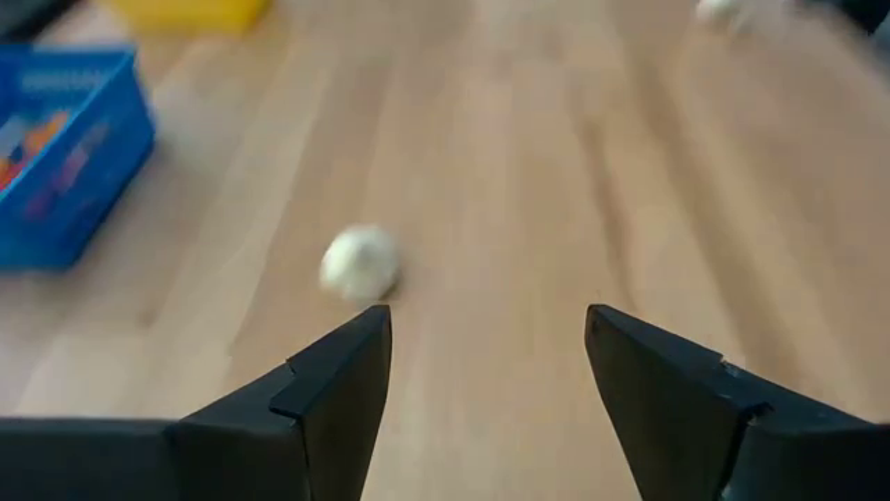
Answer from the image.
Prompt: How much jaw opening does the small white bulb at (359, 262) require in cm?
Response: 3.8 cm

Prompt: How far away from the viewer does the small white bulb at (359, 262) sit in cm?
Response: 21.8 cm

